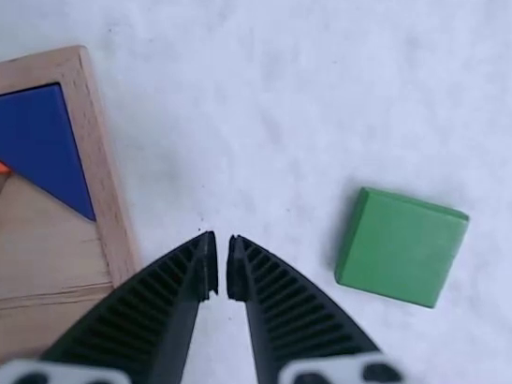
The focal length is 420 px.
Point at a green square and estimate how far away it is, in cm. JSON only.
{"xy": [402, 249], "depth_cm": 14.5}
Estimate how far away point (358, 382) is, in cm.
7.1
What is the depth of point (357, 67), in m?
0.140
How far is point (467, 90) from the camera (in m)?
0.139
